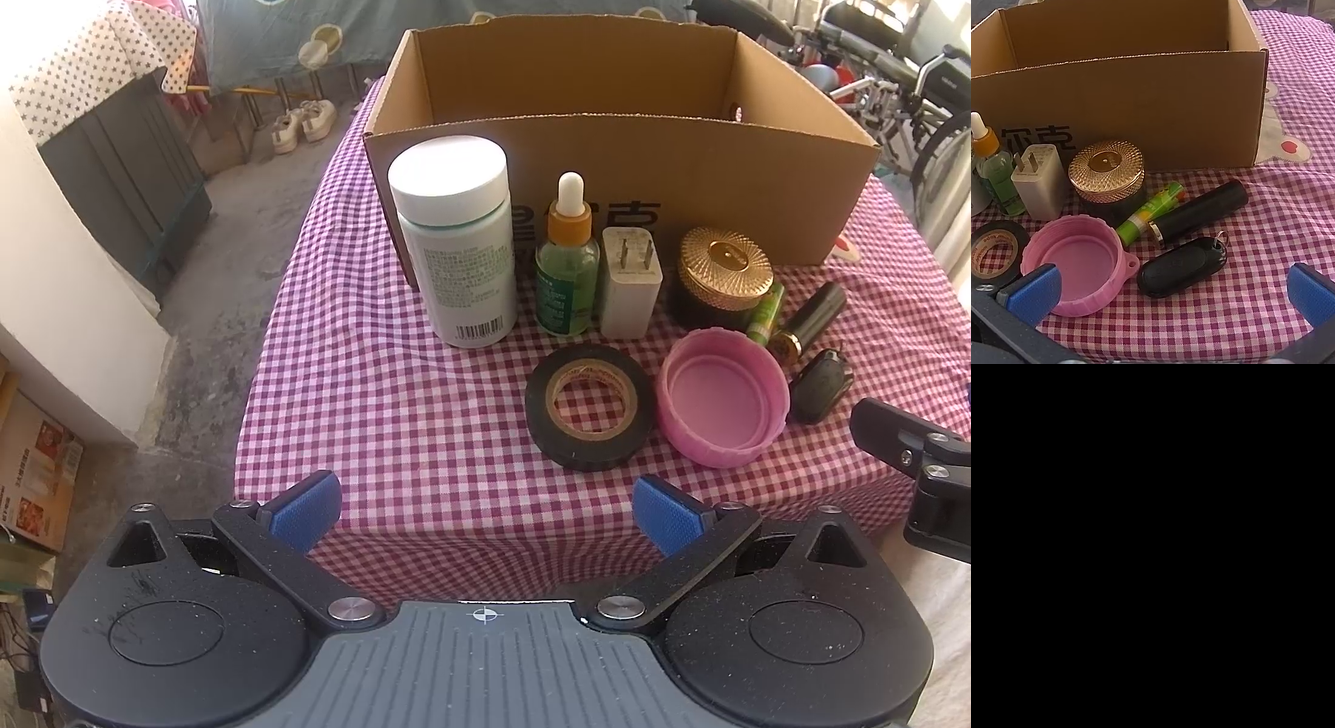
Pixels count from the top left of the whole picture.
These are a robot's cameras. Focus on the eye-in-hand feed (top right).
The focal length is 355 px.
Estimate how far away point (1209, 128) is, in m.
0.269
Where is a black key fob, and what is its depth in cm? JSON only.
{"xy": [1182, 269], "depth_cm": 22.0}
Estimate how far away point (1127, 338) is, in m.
0.199
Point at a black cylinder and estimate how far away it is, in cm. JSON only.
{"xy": [1202, 211], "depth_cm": 24.7}
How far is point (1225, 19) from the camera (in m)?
0.393
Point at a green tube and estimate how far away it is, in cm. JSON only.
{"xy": [1149, 211], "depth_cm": 25.4}
